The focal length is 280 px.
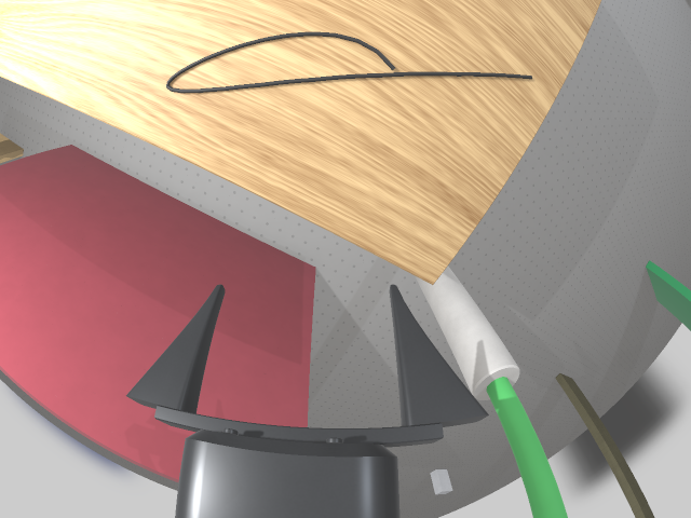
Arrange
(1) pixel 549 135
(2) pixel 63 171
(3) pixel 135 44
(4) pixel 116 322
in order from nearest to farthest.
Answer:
(3) pixel 135 44 < (4) pixel 116 322 < (2) pixel 63 171 < (1) pixel 549 135

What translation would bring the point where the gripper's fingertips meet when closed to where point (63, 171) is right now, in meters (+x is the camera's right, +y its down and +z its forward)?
(-0.902, -0.301, 0.437)

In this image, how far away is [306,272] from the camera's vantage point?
0.940 metres

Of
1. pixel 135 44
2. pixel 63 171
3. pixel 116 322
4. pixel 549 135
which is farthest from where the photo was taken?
pixel 549 135

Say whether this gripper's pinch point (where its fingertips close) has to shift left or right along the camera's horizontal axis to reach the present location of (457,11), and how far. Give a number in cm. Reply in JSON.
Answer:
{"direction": "right", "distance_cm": 12.4}

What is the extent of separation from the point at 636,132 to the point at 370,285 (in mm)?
1557

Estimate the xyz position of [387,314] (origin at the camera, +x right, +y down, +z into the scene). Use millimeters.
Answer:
(167, 224, 1124)

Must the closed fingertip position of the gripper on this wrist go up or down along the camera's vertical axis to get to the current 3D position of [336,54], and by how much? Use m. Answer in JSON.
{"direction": "up", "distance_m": 0.190}

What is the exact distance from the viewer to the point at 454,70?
0.209m

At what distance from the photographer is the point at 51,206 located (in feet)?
1.482

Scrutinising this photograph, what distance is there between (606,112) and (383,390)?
1.725 meters

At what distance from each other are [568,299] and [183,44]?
67.85 inches

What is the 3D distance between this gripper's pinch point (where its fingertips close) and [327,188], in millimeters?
147

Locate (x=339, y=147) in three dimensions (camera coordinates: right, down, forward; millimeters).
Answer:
(-5, -99, 240)

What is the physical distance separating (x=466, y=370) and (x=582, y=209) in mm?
1094

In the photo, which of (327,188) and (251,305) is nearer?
(327,188)

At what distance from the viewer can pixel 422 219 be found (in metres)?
0.276

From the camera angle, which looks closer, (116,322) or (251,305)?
(116,322)

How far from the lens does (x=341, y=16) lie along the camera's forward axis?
0.184 meters

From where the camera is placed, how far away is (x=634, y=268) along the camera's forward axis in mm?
1145

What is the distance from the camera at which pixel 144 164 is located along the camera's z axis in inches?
31.02

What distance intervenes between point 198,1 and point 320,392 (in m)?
1.487

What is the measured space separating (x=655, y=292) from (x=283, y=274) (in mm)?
2667

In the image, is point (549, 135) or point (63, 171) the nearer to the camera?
point (63, 171)

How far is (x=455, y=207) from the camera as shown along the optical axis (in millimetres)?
271

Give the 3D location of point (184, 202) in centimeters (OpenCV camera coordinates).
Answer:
(-55.9, -19.6, 86.6)

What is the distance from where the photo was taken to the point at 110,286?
440 mm
